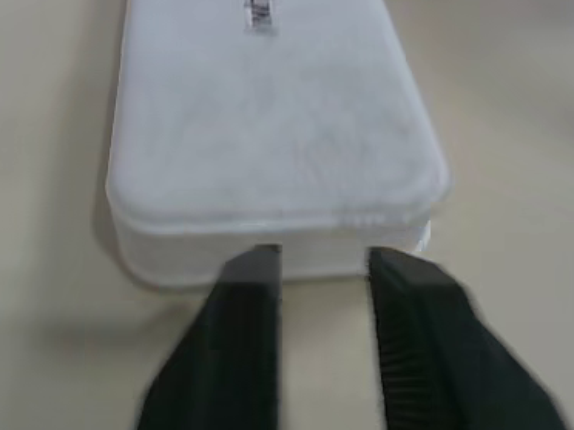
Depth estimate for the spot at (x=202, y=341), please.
70 millimeters
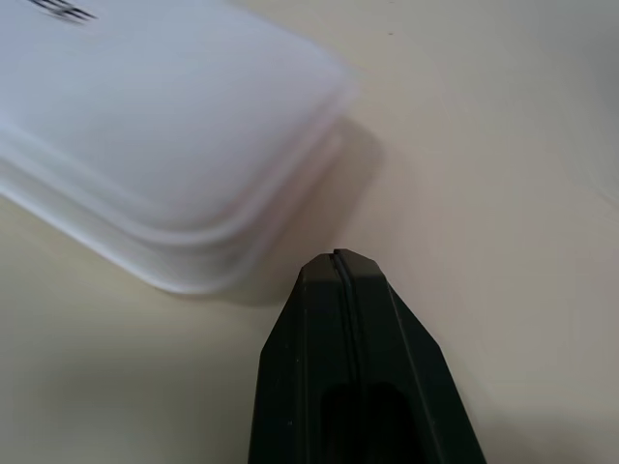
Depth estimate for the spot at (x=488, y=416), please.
86 millimeters
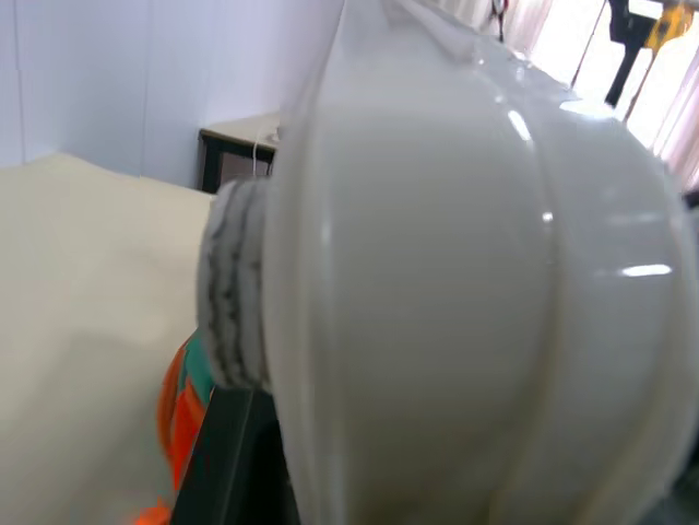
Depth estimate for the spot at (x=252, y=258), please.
65 millimeters
